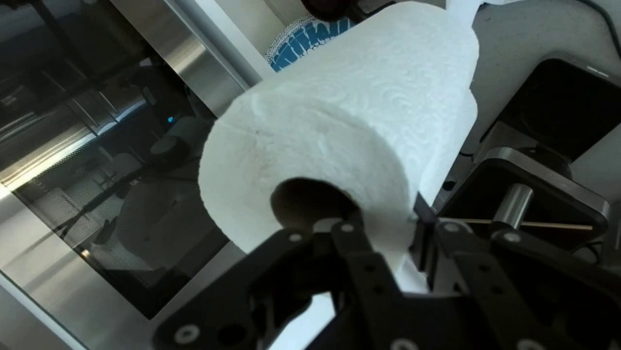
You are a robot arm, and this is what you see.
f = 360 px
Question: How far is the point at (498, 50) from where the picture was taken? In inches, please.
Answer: 27.5

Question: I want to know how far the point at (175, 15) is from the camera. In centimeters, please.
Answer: 33.3

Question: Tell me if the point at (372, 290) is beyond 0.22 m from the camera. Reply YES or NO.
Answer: NO

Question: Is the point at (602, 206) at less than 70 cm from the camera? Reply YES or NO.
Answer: YES

